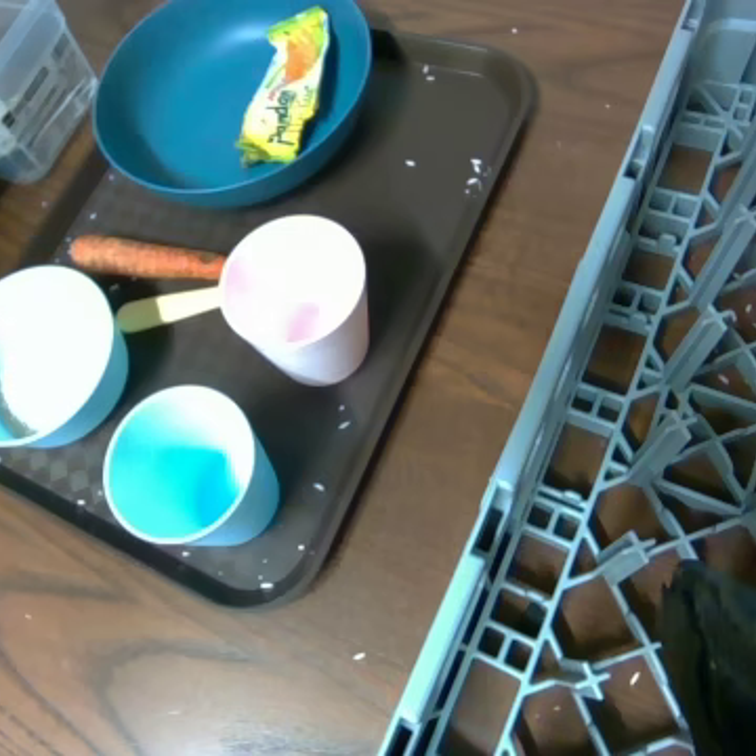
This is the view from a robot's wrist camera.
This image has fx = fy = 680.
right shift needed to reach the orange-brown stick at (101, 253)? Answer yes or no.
no
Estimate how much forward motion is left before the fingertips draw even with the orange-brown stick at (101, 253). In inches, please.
Looking down the gripper's axis, the fingertips are behind the orange-brown stick at (101, 253) by 14.9 inches.
